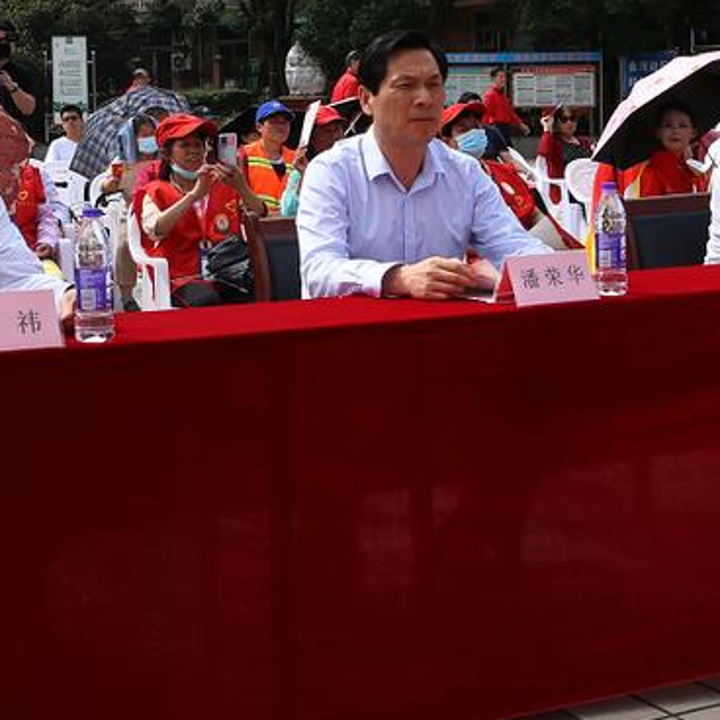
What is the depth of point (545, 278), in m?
3.420
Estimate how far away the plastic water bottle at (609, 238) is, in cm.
363.1
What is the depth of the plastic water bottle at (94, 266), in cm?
304.1
